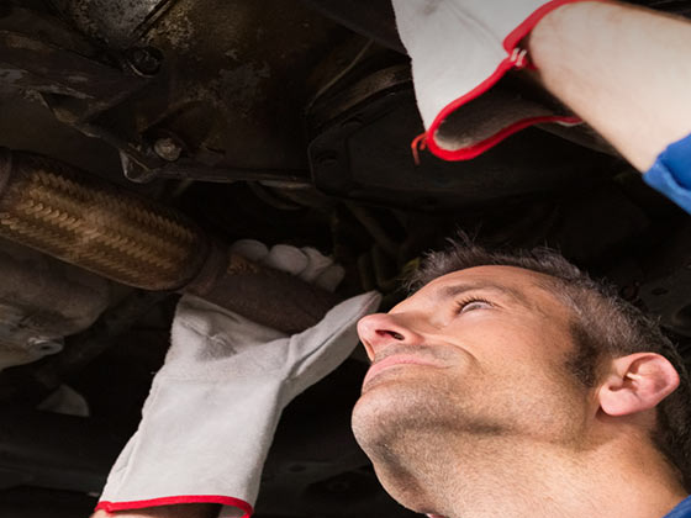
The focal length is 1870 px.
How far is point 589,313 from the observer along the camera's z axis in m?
1.66

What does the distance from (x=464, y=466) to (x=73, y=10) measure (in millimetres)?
528

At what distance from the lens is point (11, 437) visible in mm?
2242

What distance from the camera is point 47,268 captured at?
76.9 inches

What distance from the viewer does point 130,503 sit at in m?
1.81

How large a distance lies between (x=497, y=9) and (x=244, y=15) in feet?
1.80

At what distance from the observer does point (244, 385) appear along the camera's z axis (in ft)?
6.21

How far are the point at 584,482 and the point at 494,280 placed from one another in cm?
24

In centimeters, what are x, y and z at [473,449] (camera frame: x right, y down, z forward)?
(10, 15, 150)

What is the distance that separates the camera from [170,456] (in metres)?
1.84

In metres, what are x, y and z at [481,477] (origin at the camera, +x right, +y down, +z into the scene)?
(0.11, 0.18, 1.51)

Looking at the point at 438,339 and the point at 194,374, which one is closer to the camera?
the point at 438,339

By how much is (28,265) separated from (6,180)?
0.86 feet

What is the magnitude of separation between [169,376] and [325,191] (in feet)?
0.97

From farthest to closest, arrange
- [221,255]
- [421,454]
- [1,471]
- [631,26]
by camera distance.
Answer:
[1,471] → [221,255] → [421,454] → [631,26]

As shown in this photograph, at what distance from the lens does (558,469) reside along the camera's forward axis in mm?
1497

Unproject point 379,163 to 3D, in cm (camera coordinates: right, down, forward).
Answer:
(3, -9, 172)

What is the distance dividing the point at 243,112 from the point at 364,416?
348mm

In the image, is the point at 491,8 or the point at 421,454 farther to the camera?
the point at 421,454

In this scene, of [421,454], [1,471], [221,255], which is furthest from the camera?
[1,471]

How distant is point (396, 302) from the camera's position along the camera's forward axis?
2018 millimetres

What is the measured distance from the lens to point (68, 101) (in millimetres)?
1637

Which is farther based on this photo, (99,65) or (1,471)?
(1,471)
